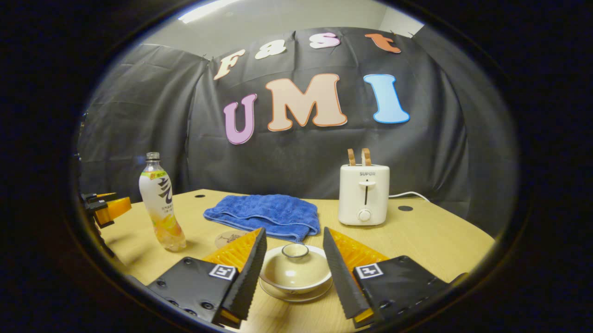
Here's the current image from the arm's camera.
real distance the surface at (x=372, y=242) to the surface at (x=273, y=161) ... 24.2 inches.
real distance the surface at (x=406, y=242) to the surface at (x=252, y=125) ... 33.9 inches.
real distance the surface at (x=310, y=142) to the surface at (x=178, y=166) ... 34.6 inches.
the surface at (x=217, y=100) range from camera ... 34.4 inches.
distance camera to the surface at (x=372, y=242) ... 9.9 inches.
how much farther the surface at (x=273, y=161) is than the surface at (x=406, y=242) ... 21.0 inches.
